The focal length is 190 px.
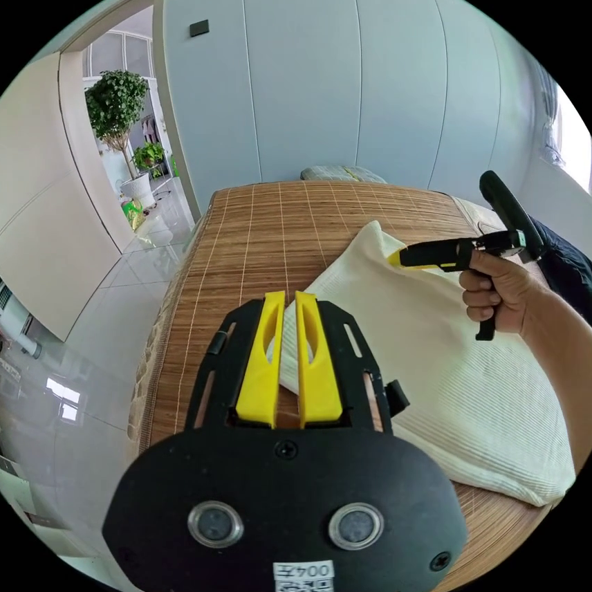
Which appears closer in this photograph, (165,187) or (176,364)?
(176,364)

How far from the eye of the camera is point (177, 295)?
1.071 ft

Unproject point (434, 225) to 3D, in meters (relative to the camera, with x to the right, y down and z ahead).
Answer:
(0.429, -0.217, 0.491)

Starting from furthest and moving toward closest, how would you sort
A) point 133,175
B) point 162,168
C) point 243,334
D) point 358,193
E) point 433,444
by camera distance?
point 162,168 → point 133,175 → point 358,193 → point 433,444 → point 243,334

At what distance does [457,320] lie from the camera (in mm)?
296

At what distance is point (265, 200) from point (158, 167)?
344.3 cm

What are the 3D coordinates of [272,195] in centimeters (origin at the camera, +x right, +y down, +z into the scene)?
(-6.9, -30.0, 53.3)

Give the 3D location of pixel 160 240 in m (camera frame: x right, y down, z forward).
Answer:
(-1.477, -0.612, 1.763)

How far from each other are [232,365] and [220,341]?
0.57 inches

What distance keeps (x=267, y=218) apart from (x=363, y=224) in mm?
250

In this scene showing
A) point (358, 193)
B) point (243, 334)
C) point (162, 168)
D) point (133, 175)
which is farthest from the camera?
point (162, 168)

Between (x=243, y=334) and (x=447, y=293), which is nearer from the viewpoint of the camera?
(x=243, y=334)

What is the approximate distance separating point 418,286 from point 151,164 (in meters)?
3.67

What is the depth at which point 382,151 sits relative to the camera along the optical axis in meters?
1.03

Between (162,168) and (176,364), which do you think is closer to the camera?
(176,364)

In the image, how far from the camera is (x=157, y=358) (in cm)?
25.2

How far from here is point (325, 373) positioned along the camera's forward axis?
74 millimetres

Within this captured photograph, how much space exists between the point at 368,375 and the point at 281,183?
0.63 m

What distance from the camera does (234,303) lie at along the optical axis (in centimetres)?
32.1

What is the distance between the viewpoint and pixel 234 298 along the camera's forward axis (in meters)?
0.33

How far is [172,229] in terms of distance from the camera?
1.89 m

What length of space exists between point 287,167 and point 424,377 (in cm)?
136.1

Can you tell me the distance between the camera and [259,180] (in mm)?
1202
